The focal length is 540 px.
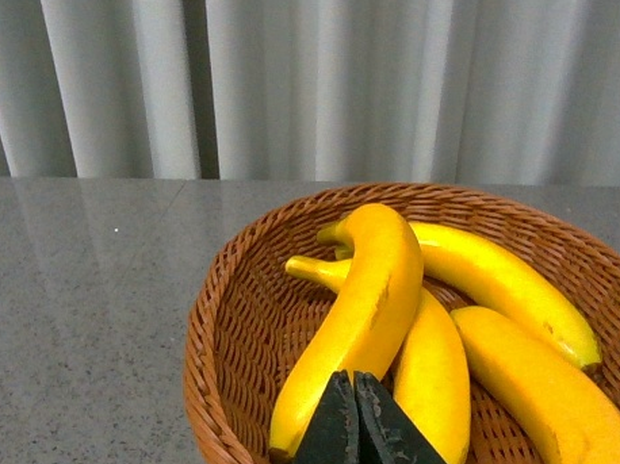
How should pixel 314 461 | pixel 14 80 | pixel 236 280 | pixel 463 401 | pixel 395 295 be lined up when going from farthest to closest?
1. pixel 14 80
2. pixel 236 280
3. pixel 395 295
4. pixel 463 401
5. pixel 314 461

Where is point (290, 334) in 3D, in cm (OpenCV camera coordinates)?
(-1.3, 6.8, 35.1)

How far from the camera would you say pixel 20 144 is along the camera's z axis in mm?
623

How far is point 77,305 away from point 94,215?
16.6cm

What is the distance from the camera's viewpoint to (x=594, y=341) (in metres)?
0.298

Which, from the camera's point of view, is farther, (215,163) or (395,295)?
(215,163)

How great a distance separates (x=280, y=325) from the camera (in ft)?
1.170

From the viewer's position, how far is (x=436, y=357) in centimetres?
27.5

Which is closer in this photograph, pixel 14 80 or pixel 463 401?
pixel 463 401

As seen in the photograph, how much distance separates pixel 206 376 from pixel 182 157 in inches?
17.06

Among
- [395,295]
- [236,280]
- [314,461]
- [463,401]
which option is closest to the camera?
[314,461]

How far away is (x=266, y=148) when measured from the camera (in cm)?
65.1

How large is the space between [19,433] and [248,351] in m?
0.133

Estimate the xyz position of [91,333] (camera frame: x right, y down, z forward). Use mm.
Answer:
(-150, 70, 361)

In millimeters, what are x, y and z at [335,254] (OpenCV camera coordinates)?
(19, 18, 408)

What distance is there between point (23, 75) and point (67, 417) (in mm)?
453

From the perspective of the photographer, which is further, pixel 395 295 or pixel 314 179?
pixel 314 179

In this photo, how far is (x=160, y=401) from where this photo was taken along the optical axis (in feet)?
1.009

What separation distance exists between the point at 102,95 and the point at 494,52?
44.0cm

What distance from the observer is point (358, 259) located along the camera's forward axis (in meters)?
0.310

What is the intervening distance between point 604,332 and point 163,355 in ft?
0.887

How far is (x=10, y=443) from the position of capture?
0.276 metres

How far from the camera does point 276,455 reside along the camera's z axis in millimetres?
246
